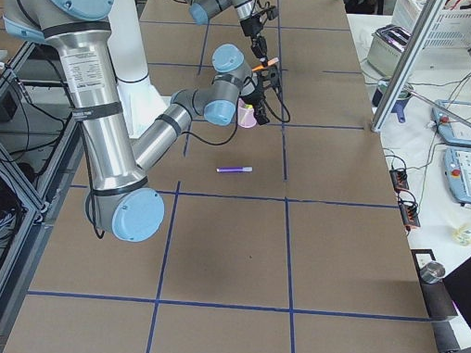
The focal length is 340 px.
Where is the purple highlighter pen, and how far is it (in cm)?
(240, 170), 131.6 cm
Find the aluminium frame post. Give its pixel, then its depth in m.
(415, 52), 1.134 m
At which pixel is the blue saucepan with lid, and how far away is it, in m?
(406, 92), 1.634 m
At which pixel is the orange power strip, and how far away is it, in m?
(400, 179), 1.375 m
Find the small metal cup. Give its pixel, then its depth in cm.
(433, 272), 109.5 cm
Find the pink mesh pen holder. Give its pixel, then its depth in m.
(245, 120), 1.435 m
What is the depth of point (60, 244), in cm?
113.3
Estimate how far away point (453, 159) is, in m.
1.45
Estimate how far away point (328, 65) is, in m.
1.72
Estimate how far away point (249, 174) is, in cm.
131.0
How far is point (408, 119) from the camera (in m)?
1.63
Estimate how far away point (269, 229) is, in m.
1.17
